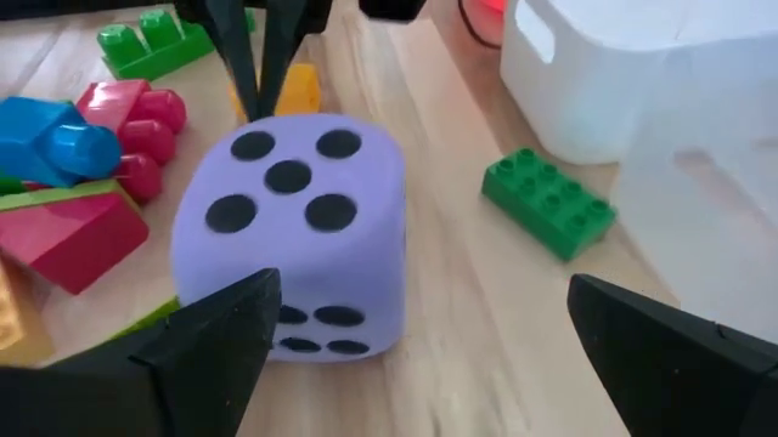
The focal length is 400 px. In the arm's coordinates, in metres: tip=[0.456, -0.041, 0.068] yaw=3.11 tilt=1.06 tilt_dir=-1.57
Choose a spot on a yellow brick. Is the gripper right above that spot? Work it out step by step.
Yellow brick: at (300, 91)
Where the gripper would land: (424, 381)
Error right in the picture ≈ -0.073 m
Error up in the picture ≈ 0.175 m
Picture right, in the arm's axes = (cos(yaw), sin(yaw)) = (cos(3.11), sin(3.11)) = (-1.000, 0.032)
Picture up, in the arm's axes = (-sin(yaw), cos(yaw)) = (-0.032, -1.000)
Move = error right × picture right + error up × picture up = -0.073 × (-1.000, 0.032) + 0.175 × (-0.032, -1.000) = (0.067, -0.177) m
Target = tip + move = (0.456, -0.041) + (0.067, -0.177) = (0.523, -0.218) m
Distance to move = √(0.067² + (-0.177)²) = 0.189 m
Lined up (within 0.02 m)? 0.189 ≥ 0.02, so no
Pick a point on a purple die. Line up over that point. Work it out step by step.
Purple die: at (293, 206)
Where the gripper would land: (424, 381)
Error right in the picture ≈ -0.042 m
Error up in the picture ≈ 0.029 m
Picture right, in the arm's axes = (cos(yaw), sin(yaw)) = (cos(3.11), sin(3.11)) = (-1.000, 0.032)
Picture up, in the arm's axes = (-sin(yaw), cos(yaw)) = (-0.032, -1.000)
Move = error right × picture right + error up × picture up = -0.042 × (-1.000, 0.032) + 0.029 × (-0.032, -1.000) = (0.041, -0.030) m
Target = tip + move = (0.456, -0.041) + (0.041, -0.030) = (0.497, -0.071) m
Distance to move = √(0.041² + (-0.030)²) = 0.051 m
Already lined up (within 0.02 m)? 0.051 ≥ 0.02, so no
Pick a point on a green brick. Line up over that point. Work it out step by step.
Green brick: at (563, 214)
Where the gripper would land: (424, 381)
Error right in the picture ≈ 0.074 m
Error up in the picture ≈ 0.074 m
Picture right, in the arm's axes = (cos(yaw), sin(yaw)) = (cos(3.11), sin(3.11)) = (-1.000, 0.032)
Picture up, in the arm's axes = (-sin(yaw), cos(yaw)) = (-0.032, -1.000)
Move = error right × picture right + error up × picture up = 0.074 × (-1.000, 0.032) + 0.074 × (-0.032, -1.000) = (-0.076, -0.072) m
Target = tip + move = (0.456, -0.041) + (-0.076, -0.072) = (0.380, -0.113) m
Distance to move = √((-0.076)² + (-0.072)²) = 0.105 m
Already lined up (within 0.02 m)? 0.105 ≥ 0.02, so no
